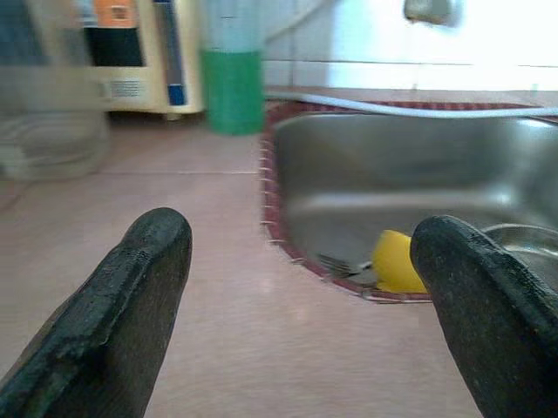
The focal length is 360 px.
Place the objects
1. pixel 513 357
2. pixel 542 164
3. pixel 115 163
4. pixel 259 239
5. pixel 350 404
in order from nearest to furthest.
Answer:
pixel 513 357 → pixel 350 404 → pixel 259 239 → pixel 115 163 → pixel 542 164

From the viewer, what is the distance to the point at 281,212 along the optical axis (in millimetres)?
257

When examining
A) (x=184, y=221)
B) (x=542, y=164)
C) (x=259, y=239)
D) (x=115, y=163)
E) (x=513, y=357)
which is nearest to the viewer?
(x=513, y=357)

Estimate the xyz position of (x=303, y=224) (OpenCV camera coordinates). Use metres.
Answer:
(0.034, 0.018, 0.483)

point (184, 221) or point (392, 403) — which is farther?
point (392, 403)

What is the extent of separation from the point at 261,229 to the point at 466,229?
16.5cm

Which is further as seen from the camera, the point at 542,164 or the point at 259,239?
the point at 542,164

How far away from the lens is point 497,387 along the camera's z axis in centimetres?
6.9

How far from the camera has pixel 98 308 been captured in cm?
6.0

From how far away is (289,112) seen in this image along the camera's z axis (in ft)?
1.47

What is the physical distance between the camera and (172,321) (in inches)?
3.40

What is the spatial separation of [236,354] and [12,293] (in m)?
0.13

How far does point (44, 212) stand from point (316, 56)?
1.344ft

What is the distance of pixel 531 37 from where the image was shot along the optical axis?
509 millimetres

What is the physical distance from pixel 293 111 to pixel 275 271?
295 mm

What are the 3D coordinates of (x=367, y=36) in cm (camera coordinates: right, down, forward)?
(12.7, -25.3, 49.4)

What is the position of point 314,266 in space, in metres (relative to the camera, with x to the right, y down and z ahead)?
(0.021, 0.033, 0.210)

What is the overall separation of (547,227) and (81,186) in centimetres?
56.0

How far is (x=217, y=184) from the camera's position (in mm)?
287

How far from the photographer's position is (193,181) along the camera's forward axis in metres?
0.29

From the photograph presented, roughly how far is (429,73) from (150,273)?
57.1cm

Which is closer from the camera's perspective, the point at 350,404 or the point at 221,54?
the point at 350,404

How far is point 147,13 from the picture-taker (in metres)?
0.30
